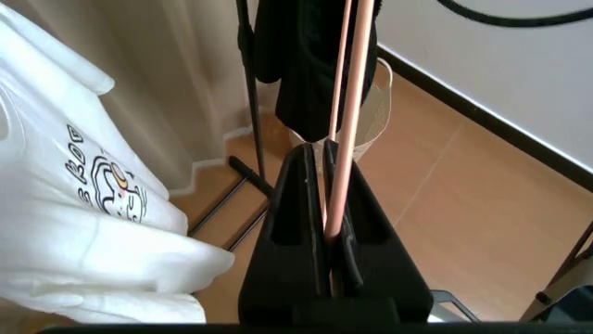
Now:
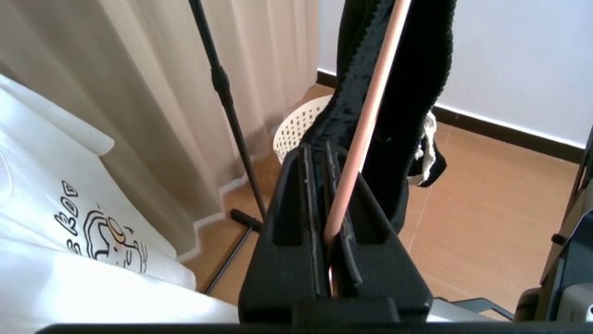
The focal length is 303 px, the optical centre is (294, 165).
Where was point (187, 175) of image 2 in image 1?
[193, 118]
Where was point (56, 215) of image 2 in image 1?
[67, 164]
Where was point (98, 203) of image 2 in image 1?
[101, 148]
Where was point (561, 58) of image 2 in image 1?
out of view
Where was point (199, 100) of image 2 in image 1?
[218, 43]
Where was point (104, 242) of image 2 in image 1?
[109, 189]
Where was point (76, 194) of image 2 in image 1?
[81, 139]
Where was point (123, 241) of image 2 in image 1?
[126, 187]
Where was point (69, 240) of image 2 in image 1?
[79, 189]
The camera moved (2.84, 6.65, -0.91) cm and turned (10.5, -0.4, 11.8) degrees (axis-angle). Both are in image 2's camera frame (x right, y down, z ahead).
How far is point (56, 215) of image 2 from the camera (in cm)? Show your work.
Match in image 1: (67, 164)
Lens distortion: small
Without the rotation = (67, 164) rotated by (-10.5, 0.4, -11.8) degrees = (74, 268)
Shift in y = 268 - 215 = 53 px
Pixels from centre = 268 - 165 = 103 px
Depth = (focal length * move down - pixels from centre * move ahead) / shift = (303 * 6.65 - 103 * (-0.91)) / 53 = (2014.95 - (-93.73)) / 53 = 2108.68 / 53 = 39.8 cm
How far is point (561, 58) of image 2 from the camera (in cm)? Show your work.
Match in image 1: out of view, so can't triangulate
Depth: about 113.9 cm
